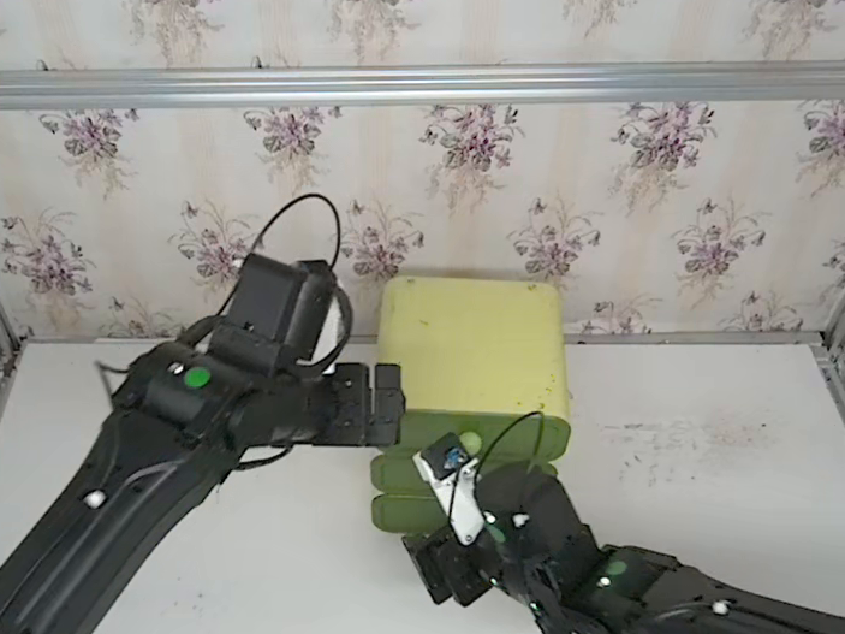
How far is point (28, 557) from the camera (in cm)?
46.2
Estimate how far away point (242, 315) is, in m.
0.578
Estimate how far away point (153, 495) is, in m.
0.492
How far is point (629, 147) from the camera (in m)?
1.061
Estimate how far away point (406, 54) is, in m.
0.967
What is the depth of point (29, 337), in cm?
125.1
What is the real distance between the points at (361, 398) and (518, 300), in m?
0.344
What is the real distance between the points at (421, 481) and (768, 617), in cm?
31.6
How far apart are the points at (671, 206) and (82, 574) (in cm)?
91.3
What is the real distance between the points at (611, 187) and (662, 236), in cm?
11.8
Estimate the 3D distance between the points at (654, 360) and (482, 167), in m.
0.370
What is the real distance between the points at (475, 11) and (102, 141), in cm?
45.5
